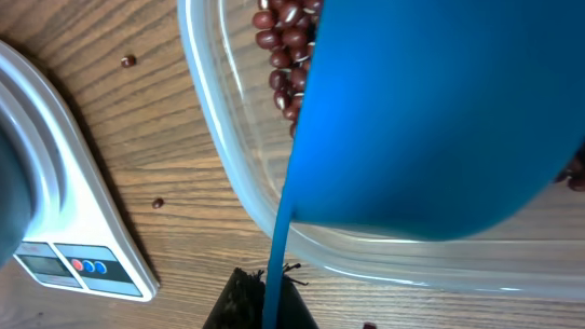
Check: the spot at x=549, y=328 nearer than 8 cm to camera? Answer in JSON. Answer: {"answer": false}
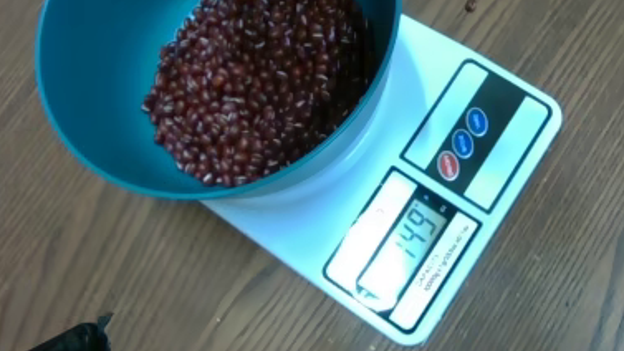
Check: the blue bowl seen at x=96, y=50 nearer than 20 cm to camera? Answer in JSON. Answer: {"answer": false}
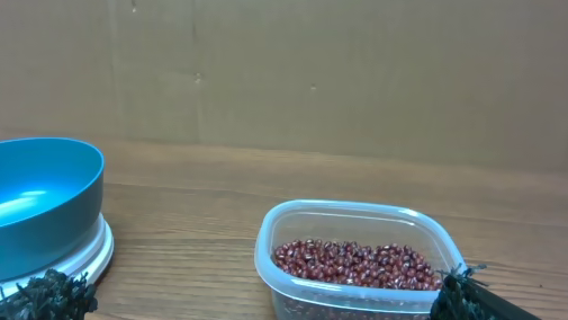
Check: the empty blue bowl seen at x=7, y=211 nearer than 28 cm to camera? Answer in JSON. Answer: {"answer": false}
